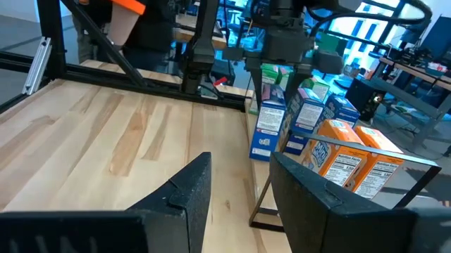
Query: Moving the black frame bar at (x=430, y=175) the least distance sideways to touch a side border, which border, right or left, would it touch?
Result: Right
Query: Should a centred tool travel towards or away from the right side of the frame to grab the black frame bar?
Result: Towards
